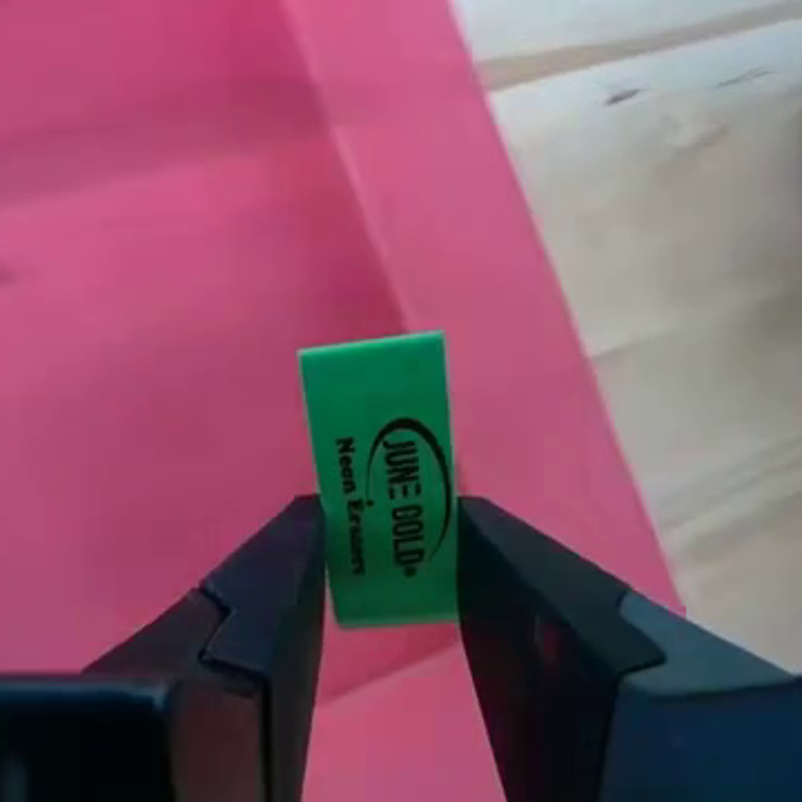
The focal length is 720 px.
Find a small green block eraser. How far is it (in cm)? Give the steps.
Position in the image: (377, 446)
Opposite edges: (320, 487), (453, 476)
Apparent size = √((453 - 320)² + (487 - 476)²) = 133 px
True size ≈ 1.9 cm
Distance from the camera = focal length × true size / apparent size = 720 × 1.9 / 133 = 10.3 cm
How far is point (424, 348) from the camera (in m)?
0.099
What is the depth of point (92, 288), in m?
0.198
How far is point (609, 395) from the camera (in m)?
0.225
